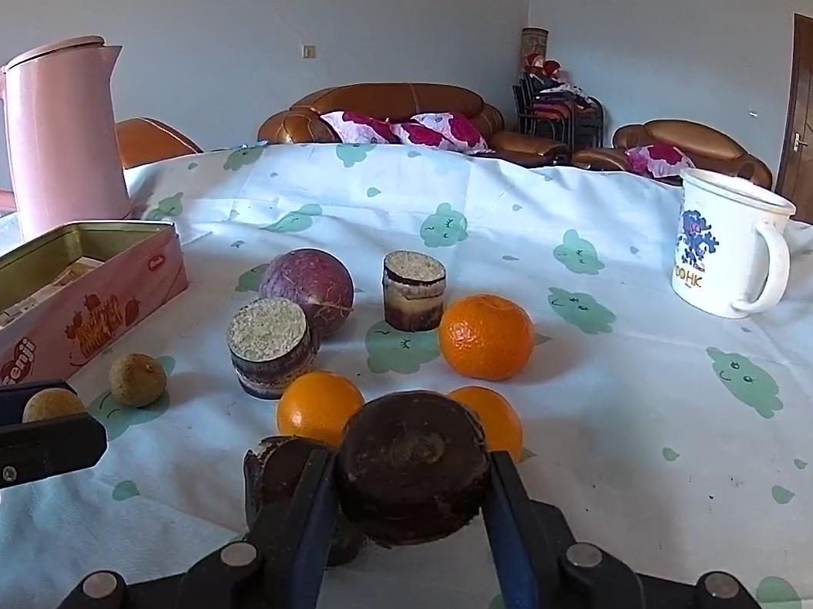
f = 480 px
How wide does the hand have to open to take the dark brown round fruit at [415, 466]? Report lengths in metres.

It measures about 0.035 m.

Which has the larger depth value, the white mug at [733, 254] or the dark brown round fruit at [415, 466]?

The white mug.

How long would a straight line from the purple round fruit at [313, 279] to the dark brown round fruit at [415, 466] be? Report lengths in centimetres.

I'd say 15.4 cm.

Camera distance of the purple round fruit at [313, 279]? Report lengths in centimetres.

About 23.6 cm from the camera.

